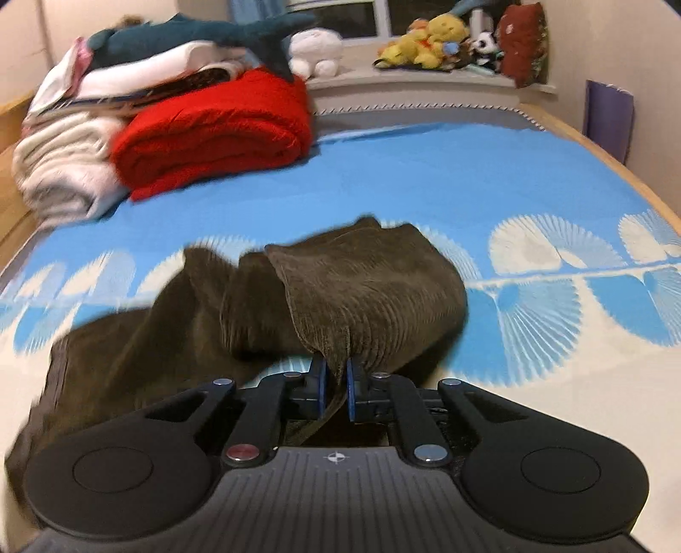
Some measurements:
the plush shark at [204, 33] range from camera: 650 mm
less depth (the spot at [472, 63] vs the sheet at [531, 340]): The sheet at [531, 340]
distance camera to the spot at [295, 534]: 37 mm
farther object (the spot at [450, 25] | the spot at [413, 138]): The spot at [450, 25]
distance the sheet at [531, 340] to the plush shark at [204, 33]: 1057 mm
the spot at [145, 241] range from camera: 604 mm
